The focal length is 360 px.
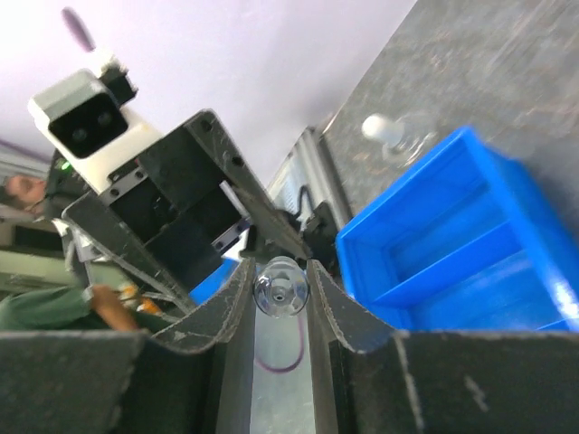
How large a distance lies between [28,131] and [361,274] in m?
0.668

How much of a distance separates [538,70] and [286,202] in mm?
498

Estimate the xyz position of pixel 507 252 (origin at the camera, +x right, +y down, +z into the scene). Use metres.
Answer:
(0.204, 0.033, 0.326)

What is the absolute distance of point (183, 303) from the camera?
20.5cm

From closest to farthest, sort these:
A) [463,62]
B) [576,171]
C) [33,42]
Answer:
[576,171] < [463,62] < [33,42]

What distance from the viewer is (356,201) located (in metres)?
0.561

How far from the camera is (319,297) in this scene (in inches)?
3.90

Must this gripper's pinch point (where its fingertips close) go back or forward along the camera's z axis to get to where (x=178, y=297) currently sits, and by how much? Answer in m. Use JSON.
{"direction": "forward", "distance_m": 0.056}

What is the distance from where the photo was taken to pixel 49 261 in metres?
4.404

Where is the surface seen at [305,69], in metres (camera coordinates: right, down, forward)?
(0.033, -0.282, 0.669)

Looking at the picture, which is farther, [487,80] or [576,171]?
[487,80]

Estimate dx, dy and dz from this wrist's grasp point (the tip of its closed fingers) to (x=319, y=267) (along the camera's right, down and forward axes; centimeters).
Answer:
(1.3, -0.3, -2.1)

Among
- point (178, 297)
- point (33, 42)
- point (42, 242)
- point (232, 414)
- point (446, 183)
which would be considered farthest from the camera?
point (42, 242)

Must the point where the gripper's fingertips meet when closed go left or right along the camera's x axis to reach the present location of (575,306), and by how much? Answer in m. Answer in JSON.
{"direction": "right", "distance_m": 0.177}

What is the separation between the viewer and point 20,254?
4.299 meters

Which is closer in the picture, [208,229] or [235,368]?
[235,368]

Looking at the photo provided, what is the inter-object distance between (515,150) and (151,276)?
359mm

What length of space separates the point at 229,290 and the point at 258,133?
0.686 m

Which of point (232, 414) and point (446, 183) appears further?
point (446, 183)

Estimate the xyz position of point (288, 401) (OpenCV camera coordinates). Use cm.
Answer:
(0.0, 31.1, 59.4)

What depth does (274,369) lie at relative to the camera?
25.54 inches

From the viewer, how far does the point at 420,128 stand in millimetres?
411

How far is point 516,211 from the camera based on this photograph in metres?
0.256

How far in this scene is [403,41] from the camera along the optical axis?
1.805ft

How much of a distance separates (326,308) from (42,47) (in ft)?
2.269

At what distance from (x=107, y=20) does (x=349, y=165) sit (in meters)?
0.453

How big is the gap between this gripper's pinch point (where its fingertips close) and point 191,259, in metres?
0.126
